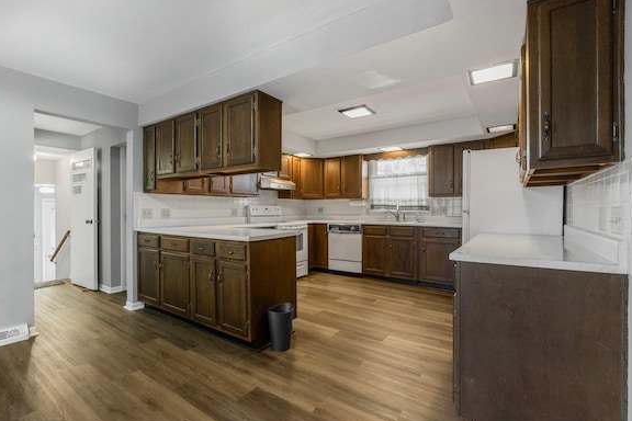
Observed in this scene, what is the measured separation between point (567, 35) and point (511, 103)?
5.24 ft

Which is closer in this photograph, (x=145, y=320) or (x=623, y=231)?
(x=623, y=231)

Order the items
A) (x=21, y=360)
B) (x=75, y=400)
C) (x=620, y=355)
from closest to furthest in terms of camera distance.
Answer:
(x=620, y=355) < (x=75, y=400) < (x=21, y=360)

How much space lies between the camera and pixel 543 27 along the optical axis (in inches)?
59.3

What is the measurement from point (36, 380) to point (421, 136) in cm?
489

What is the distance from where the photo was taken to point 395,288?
4384mm

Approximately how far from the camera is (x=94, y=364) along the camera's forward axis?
2.17 meters

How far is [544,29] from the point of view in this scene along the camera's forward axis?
151 centimetres

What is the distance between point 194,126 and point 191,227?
1.19m

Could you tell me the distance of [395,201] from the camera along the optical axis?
17.8 ft

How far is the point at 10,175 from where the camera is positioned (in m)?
2.63

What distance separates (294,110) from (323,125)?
5.30 ft

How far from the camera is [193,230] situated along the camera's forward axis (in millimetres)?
3017

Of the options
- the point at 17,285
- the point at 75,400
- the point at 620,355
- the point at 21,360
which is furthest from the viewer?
the point at 17,285

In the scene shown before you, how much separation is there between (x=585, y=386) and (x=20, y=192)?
414 cm

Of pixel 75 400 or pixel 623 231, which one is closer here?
pixel 623 231

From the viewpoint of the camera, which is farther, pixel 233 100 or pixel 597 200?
pixel 233 100

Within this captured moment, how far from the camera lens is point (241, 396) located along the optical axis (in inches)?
71.7

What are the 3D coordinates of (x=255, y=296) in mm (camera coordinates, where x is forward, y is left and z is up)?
(2456, 501, -704)

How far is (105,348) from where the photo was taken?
244 cm

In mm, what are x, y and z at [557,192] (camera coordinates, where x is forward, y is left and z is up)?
(2718, -2078, 153)

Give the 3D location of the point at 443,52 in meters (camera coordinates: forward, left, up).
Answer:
(2.02, -0.82, 1.03)

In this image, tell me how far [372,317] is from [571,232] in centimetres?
184
